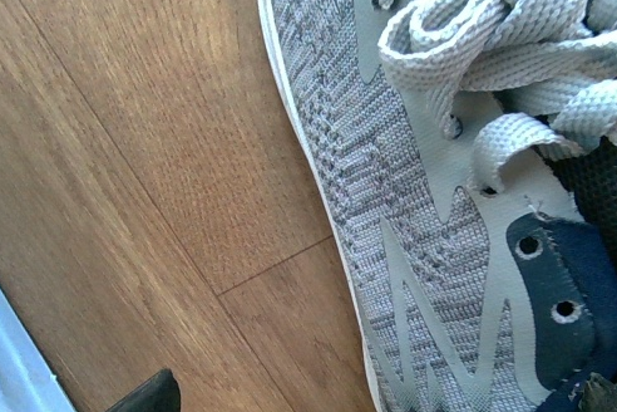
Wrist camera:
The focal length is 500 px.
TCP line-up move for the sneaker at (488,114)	1.8 cm to the right, 5.1 cm up
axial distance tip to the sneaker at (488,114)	1.2 cm
